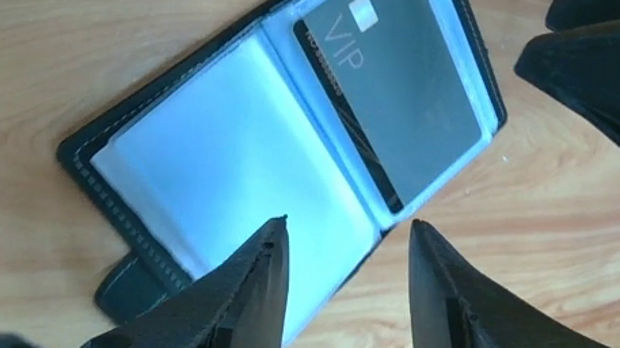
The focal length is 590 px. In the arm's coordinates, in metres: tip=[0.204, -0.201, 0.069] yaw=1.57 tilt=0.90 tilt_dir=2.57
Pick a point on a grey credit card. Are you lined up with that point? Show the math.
Grey credit card: pixel (372, 41)
Spot straight below the gripper: (258, 193)
Error right in the image ≈ 0.045 m
Error up in the image ≈ 0.050 m
Image right, in the arm's axes = (cos(yaw), sin(yaw)) = (cos(1.57), sin(1.57)) = (0.001, 1.000)
Image up, in the arm's axes = (-sin(yaw), cos(yaw)) = (-1.000, 0.001)
Move = error right * image right + error up * image up = 0.045 * (0.001, 1.000) + 0.050 * (-1.000, 0.001) = (-0.050, 0.045) m
Target = tip + move = (0.204, -0.201) + (-0.050, 0.045) = (0.154, -0.156) m
Length of the move = sqrt((-0.050)^2 + 0.045^2) = 0.067 m
Lined up (within 0.02 m)? 0.067 >= 0.02, so no
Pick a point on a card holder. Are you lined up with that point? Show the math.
Card holder: pixel (148, 278)
Spot straight below the gripper: (258, 193)
Error right in the image ≈ -0.033 m
Error up in the image ≈ -0.026 m
Image right, in the arm's axes = (cos(yaw), sin(yaw)) = (cos(1.57), sin(1.57)) = (0.001, 1.000)
Image up, in the arm's axes = (-sin(yaw), cos(yaw)) = (-1.000, 0.001)
Move = error right * image right + error up * image up = -0.033 * (0.001, 1.000) + (-0.026) * (-1.000, 0.001) = (0.026, -0.033) m
Target = tip + move = (0.204, -0.201) + (0.026, -0.033) = (0.230, -0.234) m
Length of the move = sqrt(0.026^2 + (-0.033)^2) = 0.042 m
Lined up (within 0.02 m)? 0.042 >= 0.02, so no
